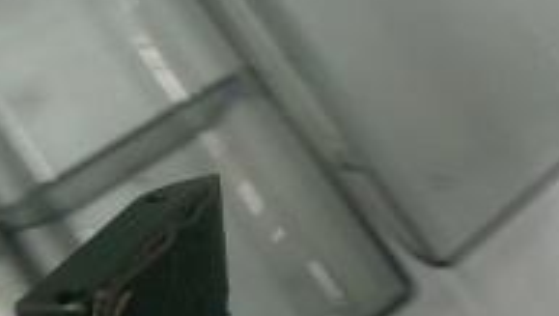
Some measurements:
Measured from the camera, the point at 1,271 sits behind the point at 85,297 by 93 mm.
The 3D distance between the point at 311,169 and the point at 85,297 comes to 106 mm.
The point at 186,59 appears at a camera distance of 174 mm.
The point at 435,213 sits 168 mm from the camera.
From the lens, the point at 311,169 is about 169 mm away.
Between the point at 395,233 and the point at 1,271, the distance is 95 mm.
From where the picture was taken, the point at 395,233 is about 166 mm away.
